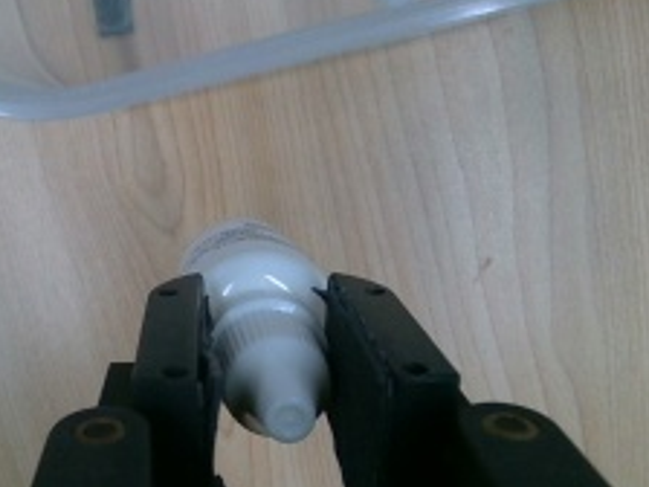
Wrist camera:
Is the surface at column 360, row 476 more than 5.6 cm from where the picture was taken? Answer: Yes
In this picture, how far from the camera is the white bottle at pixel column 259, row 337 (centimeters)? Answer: 9.3 cm
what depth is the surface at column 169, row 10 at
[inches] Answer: 7.6 in
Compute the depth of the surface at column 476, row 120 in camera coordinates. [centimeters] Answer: 22.0 cm
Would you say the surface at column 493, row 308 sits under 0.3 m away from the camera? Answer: Yes
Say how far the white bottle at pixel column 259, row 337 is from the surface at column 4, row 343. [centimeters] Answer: 14.6 cm
